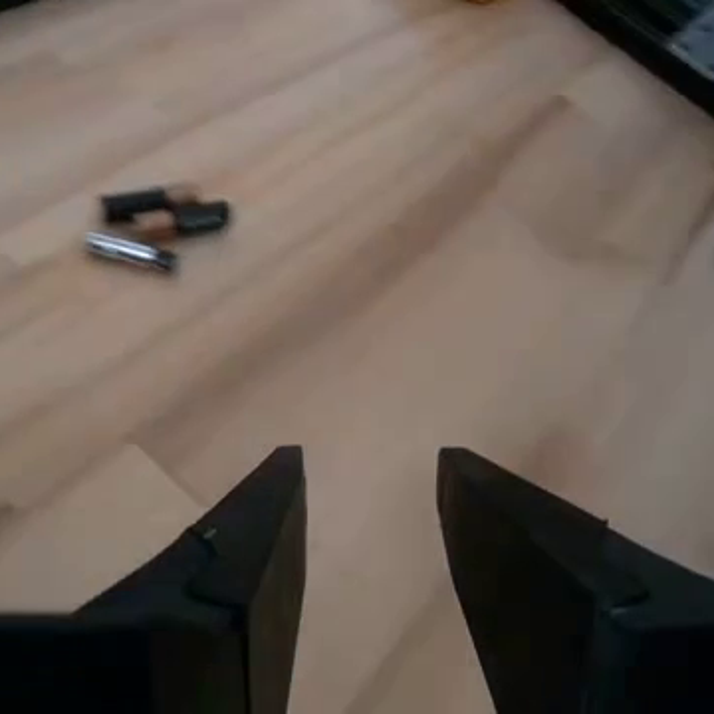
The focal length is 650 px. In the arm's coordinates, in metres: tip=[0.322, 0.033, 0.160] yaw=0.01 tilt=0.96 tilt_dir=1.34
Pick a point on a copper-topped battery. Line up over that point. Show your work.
Copper-topped battery: at (129, 205)
Going straight down, the gripper lands at: (201, 636)
Error right in the image ≈ -0.055 m
Error up in the image ≈ 0.190 m
Image right, in the arm's axes = (cos(yaw), sin(yaw)) = (cos(0.01), sin(0.01)) = (1.000, 0.010)
Image up, in the arm's axes = (-sin(yaw), cos(yaw)) = (-0.010, 1.000)
Move = error right · image right + error up · image up = -0.055 · (1.000, 0.010) + 0.190 · (-0.010, 1.000) = (-0.057, 0.189) m
Target = tip + move = (0.322, 0.033) + (-0.057, 0.189) = (0.265, 0.222) m
Distance to move = √((-0.057)² + 0.189²) = 0.197 m
Lined up already (within 0.02 m)? 0.197 ≥ 0.02, so no
